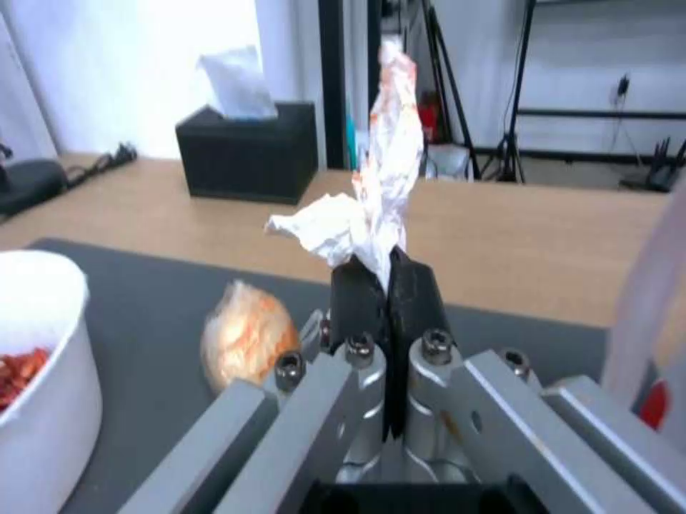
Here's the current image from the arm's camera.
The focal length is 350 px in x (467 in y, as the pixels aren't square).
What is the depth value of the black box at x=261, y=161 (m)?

0.555

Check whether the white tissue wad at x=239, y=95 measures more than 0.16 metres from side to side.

No

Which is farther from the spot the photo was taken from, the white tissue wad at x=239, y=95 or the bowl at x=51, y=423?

white tissue wad

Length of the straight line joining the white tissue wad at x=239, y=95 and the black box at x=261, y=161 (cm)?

8.3

